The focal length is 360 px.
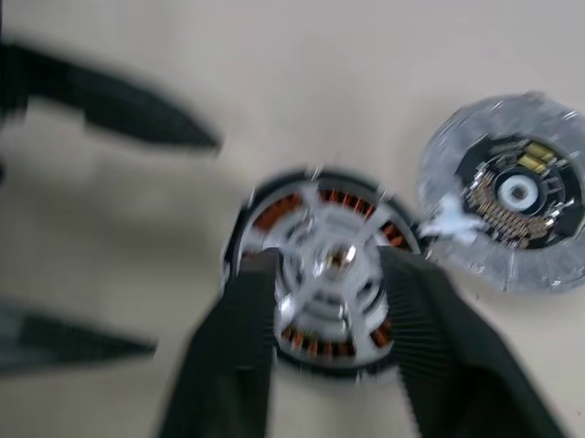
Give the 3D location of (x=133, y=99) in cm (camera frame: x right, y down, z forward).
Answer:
(-5.5, -4.3, 12.9)

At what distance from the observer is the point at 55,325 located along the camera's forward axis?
0.315ft

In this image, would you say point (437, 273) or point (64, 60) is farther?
point (64, 60)

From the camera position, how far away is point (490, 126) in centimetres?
16.3

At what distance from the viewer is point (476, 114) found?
163 millimetres

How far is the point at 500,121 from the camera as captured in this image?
0.534 ft

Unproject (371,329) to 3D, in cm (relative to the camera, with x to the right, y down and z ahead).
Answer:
(3.1, 4.1, 13.6)

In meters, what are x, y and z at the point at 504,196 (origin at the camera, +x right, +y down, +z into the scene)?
(0.095, -0.010, 0.161)

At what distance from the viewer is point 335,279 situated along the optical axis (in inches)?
5.65

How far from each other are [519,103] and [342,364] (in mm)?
137

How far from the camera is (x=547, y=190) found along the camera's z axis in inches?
6.29

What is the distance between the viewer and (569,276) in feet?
0.490

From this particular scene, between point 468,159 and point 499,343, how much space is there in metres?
0.120

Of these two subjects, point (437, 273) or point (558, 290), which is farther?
point (558, 290)

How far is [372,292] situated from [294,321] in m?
0.033

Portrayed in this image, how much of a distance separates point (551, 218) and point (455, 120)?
0.194 feet

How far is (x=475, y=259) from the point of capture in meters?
0.153

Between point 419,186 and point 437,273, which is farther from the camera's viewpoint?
point 419,186

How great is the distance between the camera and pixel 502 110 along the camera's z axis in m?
0.163

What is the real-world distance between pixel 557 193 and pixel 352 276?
0.327 feet

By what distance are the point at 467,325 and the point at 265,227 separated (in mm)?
96
